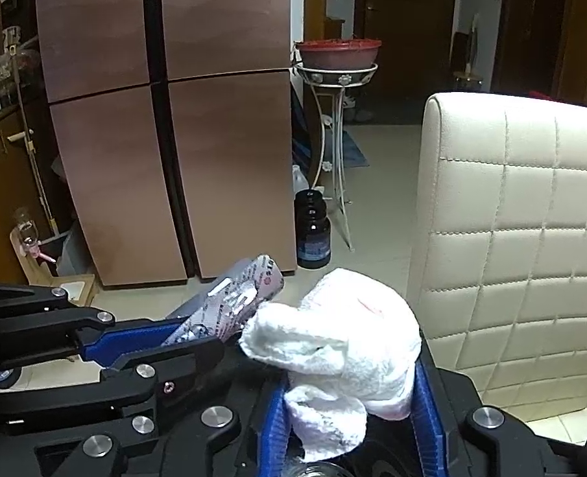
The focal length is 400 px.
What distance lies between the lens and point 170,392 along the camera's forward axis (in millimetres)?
142

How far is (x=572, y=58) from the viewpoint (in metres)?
1.887

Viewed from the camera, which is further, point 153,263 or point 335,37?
point 335,37

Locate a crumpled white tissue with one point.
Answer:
(346,338)

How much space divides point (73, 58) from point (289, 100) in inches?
28.78

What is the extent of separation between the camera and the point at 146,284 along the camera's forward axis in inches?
62.18

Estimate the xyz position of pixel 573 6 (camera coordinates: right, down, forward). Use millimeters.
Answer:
(1695, -1513, 1755)

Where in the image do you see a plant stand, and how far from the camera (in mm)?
[339, 79], 1406 mm

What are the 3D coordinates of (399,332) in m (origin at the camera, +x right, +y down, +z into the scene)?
(0.026, 0.024, 0.096)

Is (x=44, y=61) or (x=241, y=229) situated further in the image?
(x=241, y=229)

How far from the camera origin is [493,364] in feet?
1.436

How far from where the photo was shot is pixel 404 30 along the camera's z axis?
3496mm

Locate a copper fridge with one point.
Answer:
(170, 27)

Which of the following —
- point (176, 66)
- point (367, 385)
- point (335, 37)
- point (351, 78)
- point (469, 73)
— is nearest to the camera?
point (367, 385)

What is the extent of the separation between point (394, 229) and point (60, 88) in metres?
1.542

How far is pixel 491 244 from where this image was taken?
34.7 cm

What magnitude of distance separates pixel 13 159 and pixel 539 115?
1.626 meters

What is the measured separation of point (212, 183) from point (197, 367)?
1.221 m

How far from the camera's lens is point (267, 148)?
1.282m

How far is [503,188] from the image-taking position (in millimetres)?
324
